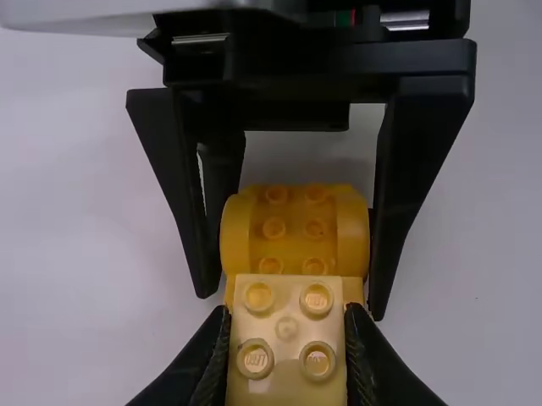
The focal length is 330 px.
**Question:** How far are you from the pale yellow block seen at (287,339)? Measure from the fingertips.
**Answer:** about 0.7 centimetres

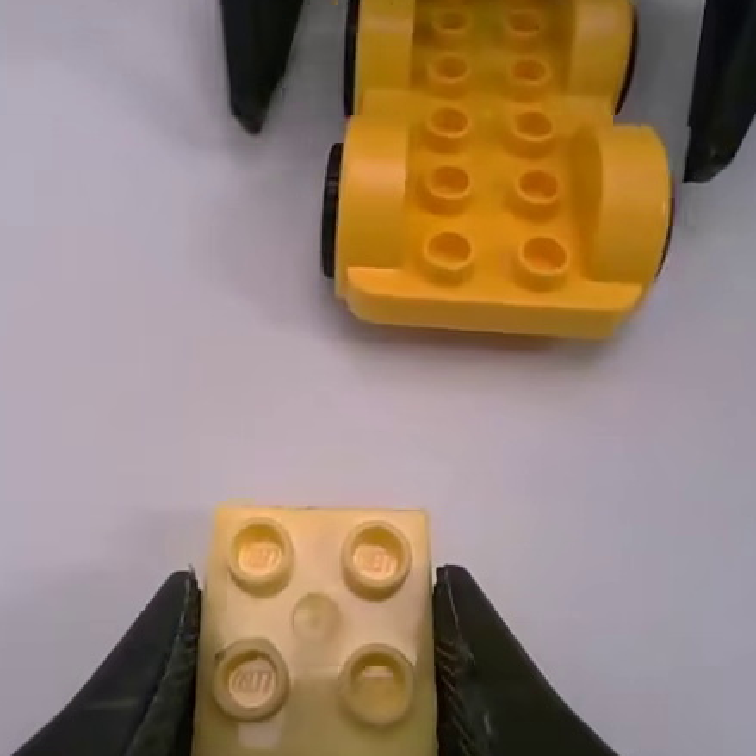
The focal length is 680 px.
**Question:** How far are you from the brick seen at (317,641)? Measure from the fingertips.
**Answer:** about 0.9 centimetres

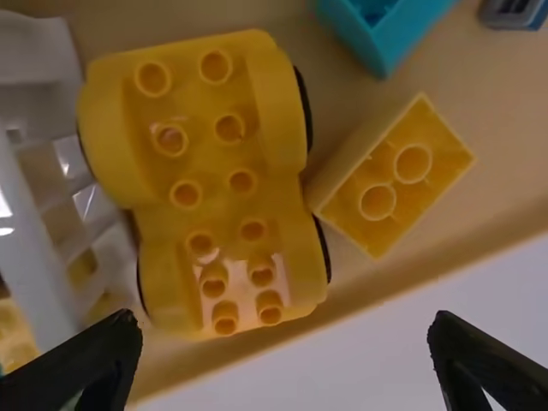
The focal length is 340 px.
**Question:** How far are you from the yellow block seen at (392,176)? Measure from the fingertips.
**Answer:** about 5.7 centimetres

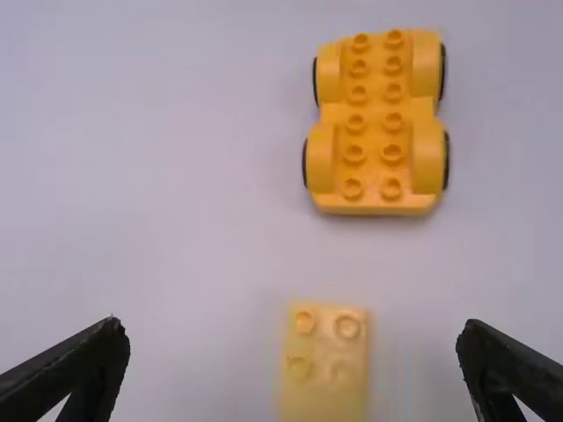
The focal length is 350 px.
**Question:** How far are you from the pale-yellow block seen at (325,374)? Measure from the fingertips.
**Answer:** about 3.9 centimetres

